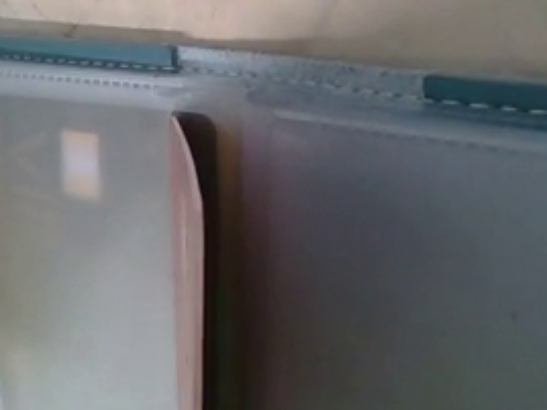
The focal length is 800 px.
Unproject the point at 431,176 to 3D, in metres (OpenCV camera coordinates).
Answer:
(0.019, -0.003, 0.098)

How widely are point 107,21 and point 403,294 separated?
0.065 m

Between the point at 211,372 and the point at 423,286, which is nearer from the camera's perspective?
the point at 423,286

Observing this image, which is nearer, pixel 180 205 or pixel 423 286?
pixel 423 286

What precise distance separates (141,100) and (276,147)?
2.5cm

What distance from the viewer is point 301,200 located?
4.35 inches

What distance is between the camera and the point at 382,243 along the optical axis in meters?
0.104

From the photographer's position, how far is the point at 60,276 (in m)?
0.144

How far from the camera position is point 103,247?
0.135 metres

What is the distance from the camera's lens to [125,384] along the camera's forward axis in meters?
0.138

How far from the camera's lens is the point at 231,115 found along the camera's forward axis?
115mm

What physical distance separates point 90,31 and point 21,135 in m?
0.025

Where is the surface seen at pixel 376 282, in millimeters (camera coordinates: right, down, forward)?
(13, 10, 105)

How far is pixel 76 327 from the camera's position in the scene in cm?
14.4

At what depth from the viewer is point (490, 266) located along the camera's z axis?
9.6cm

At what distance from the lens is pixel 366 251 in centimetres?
10.5

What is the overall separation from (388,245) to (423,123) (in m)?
0.016

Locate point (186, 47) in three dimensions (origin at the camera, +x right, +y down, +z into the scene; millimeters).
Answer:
(-13, -23, 119)

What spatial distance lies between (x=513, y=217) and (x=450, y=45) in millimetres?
21

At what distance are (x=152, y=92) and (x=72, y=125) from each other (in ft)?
0.065
